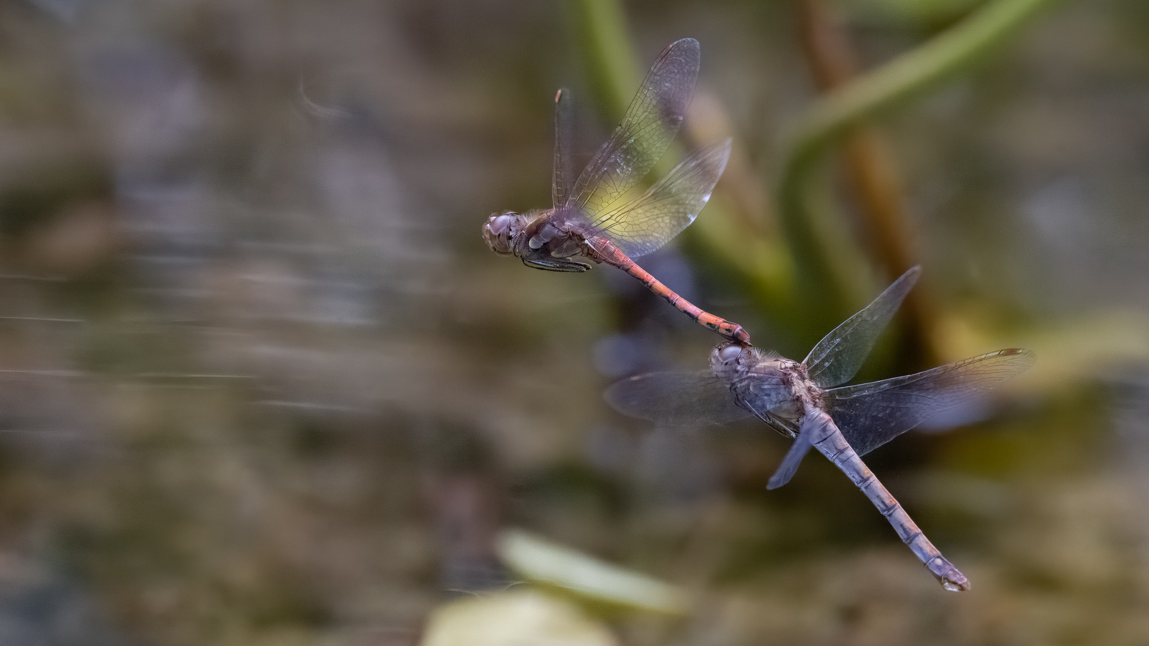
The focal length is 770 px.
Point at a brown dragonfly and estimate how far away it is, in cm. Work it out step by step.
Pixel: (826, 405)
Endpoints: (616, 384), (1026, 366)
Span in the image = sqrt((1026 - 616)^2 + (384 - 366)^2) = 410 px
True span ≈ 4.9 cm
Distance from the camera = focal length * true span / span in the image = 770 * 4.9 / 410 = 9.2 cm
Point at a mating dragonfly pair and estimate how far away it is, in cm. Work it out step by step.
Pixel: (735, 360)
Endpoints: (556, 144), (965, 581)
Span in the image = sqrt((965 - 556)^2 + (581 - 144)^2) = 599 px
True span ≈ 7.3 cm
Distance from the camera = focal length * true span / span in the image = 770 * 7.3 / 599 = 9.4 cm
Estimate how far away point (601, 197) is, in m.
0.09
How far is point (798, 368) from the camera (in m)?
0.09
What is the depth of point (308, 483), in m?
0.13
